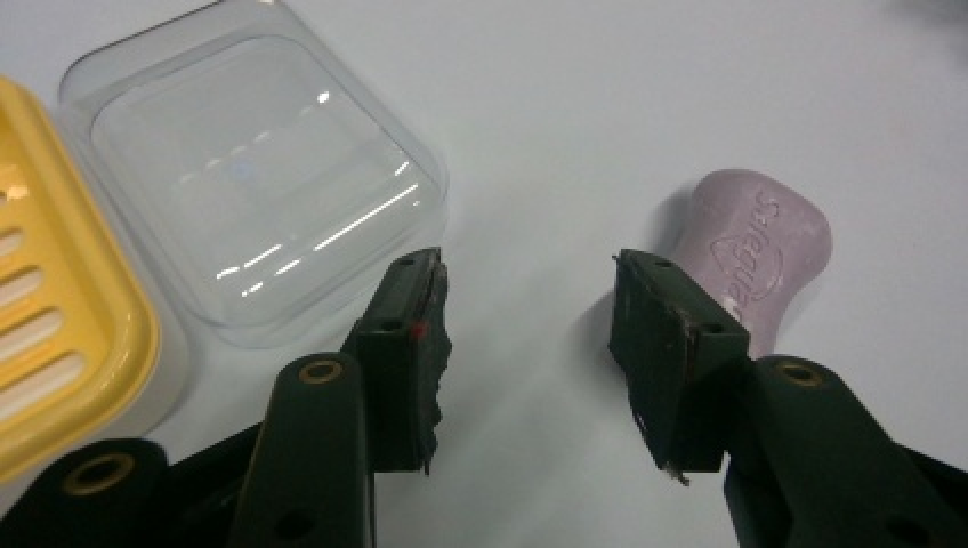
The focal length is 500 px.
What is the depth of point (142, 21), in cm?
21.6
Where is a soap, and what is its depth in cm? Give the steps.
Position in the image: (754, 259)
Edges: (686, 218), (800, 290)
Apparent span = sqrt((800 - 686)^2 + (290 - 218)^2) = 135 px
Physical span: about 4.2 cm
Distance from the camera = focal length * physical span / apparent span = 500 * 4.2 / 135 = 15.6 cm
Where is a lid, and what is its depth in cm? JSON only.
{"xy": [256, 172], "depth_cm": 18.9}
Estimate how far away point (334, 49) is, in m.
0.219
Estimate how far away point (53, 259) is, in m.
0.158
